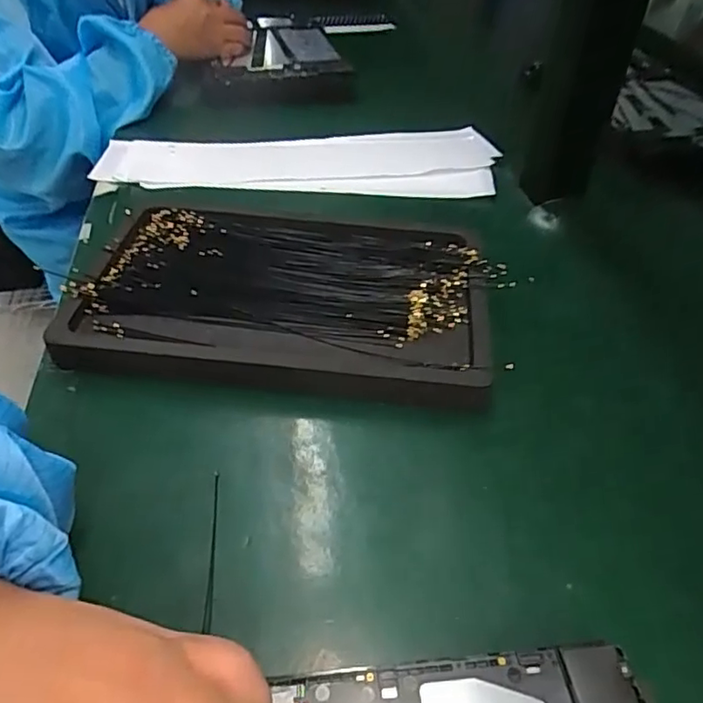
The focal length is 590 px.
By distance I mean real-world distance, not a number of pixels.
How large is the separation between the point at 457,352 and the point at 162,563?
0.620ft

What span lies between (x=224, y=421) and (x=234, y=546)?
0.073 metres

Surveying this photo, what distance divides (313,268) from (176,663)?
0.854ft

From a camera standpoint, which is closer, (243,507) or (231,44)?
(243,507)

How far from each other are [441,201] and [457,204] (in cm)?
1.3

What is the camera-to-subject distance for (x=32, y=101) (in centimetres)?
56.2

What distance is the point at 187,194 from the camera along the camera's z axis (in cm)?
48.7

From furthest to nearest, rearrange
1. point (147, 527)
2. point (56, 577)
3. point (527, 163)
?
point (527, 163) → point (147, 527) → point (56, 577)

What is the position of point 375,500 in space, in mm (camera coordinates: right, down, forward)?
(11, 71, 278)

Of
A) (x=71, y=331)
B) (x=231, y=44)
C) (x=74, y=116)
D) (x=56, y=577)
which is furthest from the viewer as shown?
(x=231, y=44)

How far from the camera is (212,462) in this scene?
29.3 cm

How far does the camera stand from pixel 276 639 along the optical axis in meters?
0.235

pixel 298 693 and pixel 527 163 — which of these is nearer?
pixel 298 693

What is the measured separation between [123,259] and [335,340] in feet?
0.517

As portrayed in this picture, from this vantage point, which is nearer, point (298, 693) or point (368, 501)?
point (298, 693)

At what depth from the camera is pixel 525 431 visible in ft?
1.026

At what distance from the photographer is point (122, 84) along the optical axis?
59.7cm

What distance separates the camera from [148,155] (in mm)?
531

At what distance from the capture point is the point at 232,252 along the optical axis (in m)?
0.399

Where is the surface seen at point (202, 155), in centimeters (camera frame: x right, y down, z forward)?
(-13.5, -17.8, 53.3)

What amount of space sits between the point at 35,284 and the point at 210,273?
92.7 cm

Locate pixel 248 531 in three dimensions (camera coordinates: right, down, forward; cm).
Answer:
(-4.7, 8.1, 26.5)

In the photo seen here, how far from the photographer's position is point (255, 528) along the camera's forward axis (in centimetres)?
26.6
